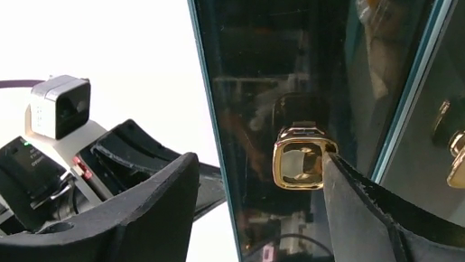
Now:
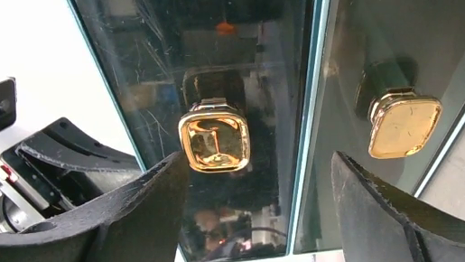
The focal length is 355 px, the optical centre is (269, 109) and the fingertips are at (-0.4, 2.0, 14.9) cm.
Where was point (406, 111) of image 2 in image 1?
out of view
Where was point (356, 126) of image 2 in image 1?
[432, 153]
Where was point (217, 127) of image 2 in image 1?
[307, 149]
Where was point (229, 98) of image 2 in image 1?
[317, 120]
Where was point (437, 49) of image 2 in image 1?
out of view
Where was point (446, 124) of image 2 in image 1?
out of view
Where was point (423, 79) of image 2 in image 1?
out of view
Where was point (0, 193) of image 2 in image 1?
[69, 186]
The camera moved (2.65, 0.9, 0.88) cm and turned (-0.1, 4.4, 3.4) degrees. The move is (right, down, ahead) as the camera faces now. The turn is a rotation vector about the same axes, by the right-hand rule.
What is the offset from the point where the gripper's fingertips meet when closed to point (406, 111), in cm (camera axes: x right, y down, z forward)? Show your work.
Same point in image 1: out of view, so can't triangulate
Estimated depth ~ 14.4 cm
Right of the camera = (x - centre x) * depth / focal length = (406 - 269) * 14.4 / 355 = 5.6 cm
Down from the camera = (y - centre y) * depth / focal length = (111 - 109) * 14.4 / 355 = 0.1 cm
Offset = (right, down, depth) - fingertips = (5.6, 0.1, 14.4) - (-0.4, 2.0, 14.9) = (6.0, -1.9, -0.5) cm
If I closed now, would that point be between the fingertips? no
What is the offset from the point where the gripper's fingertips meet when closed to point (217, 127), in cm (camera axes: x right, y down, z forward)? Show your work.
Same point in image 1: (307, 149)
Lens distortion: small
Corrected for the turn = (307, 149) rotated by (0.1, -4.4, -3.4) degrees = (282, 147)
Shift in x = 282 - 217 = 65 px
Pixels from centre = 282 - 269 = 13 px
Depth = (focal length * move right - pixels from centre * move ahead) / shift = (355 * 2.65 - 13 * 0.88) / 65 = (940.75 - 11.44) / 65 = 929.31 / 65 = 14.3 cm
Right of the camera = (x - centre x) * depth / focal length = (217 - 269) * 14.3 / 355 = -2.1 cm
Down from the camera = (y - centre y) * depth / focal length = (127 - 109) * 14.3 / 355 = 0.7 cm
Offset = (right, down, depth) - fingertips = (-2.1, 0.7, 14.3) - (-0.4, 2.0, 14.9) = (-1.7, -1.3, -0.6) cm
If I closed now, would that point be between the fingertips? maybe
